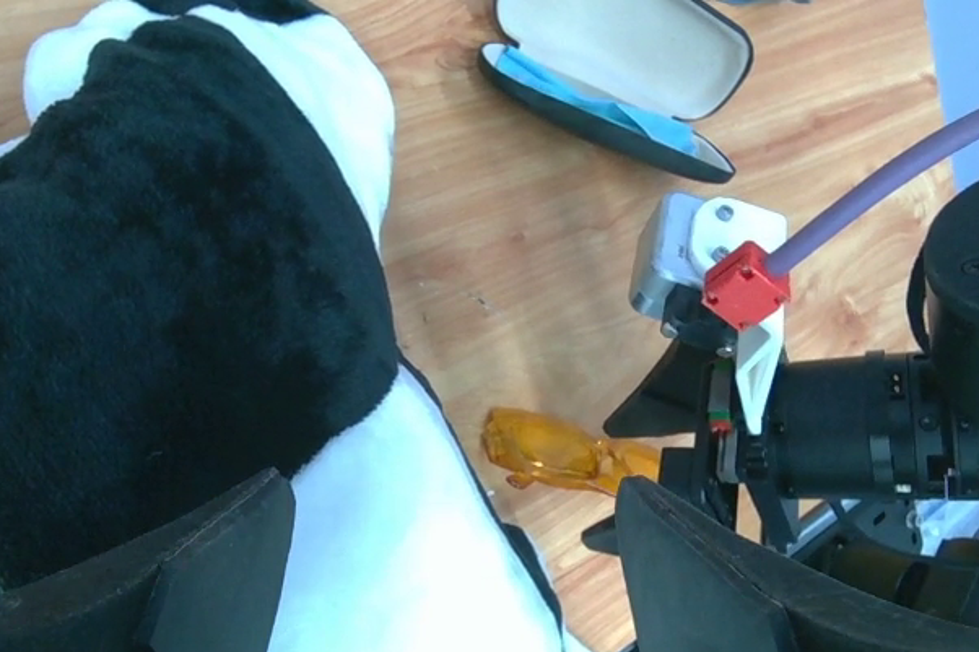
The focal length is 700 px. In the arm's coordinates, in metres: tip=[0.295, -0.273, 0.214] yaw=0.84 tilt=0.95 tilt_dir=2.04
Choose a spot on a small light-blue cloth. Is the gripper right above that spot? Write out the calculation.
Small light-blue cloth: at (669, 130)
Where the gripper would land: (376, 462)
Error right in the image: about 0.215 m
Error up in the image: about 0.168 m
Image right, in the arm's axes = (cos(yaw), sin(yaw)) = (cos(0.84), sin(0.84)) = (0.667, 0.745)
Image up, in the arm's axes = (-sin(yaw), cos(yaw)) = (-0.745, 0.667)
Move = error right * image right + error up * image up = 0.215 * (0.667, 0.745) + 0.168 * (-0.745, 0.667) = (0.018, 0.272) m
New position = tip + move = (0.295, -0.273) + (0.018, 0.272) = (0.313, -0.001) m
Length of the move = sqrt(0.018^2 + 0.272^2) = 0.273 m
Lined up (within 0.02 m)? 0.273 >= 0.02, so no
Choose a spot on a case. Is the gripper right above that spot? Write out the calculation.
Case: at (622, 69)
Where the gripper would land: (376, 462)
Error right in the image: about 0.195 m
Error up in the image: about 0.205 m
Image right, in the arm's axes = (cos(yaw), sin(yaw)) = (cos(0.84), sin(0.84)) = (0.667, 0.745)
Image up, in the arm's axes = (-sin(yaw), cos(yaw)) = (-0.745, 0.667)
Move = error right * image right + error up * image up = 0.195 * (0.667, 0.745) + 0.205 * (-0.745, 0.667) = (-0.023, 0.282) m
New position = tip + move = (0.295, -0.273) + (-0.023, 0.282) = (0.272, 0.009) m
Length of the move = sqrt((-0.023)^2 + 0.282^2) = 0.283 m
Lined up (within 0.02 m)? 0.283 >= 0.02, so no
